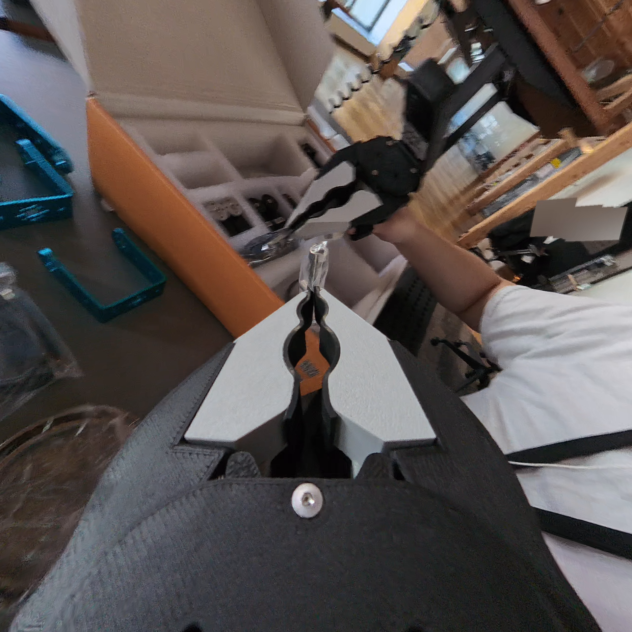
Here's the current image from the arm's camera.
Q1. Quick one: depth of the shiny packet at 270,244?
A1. about 24.9 centimetres

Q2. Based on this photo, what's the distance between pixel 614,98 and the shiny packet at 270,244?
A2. about 761.3 centimetres

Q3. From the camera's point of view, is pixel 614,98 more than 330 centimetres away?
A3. yes

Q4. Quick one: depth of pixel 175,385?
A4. about 22.0 centimetres

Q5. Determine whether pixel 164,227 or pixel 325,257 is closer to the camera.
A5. pixel 325,257

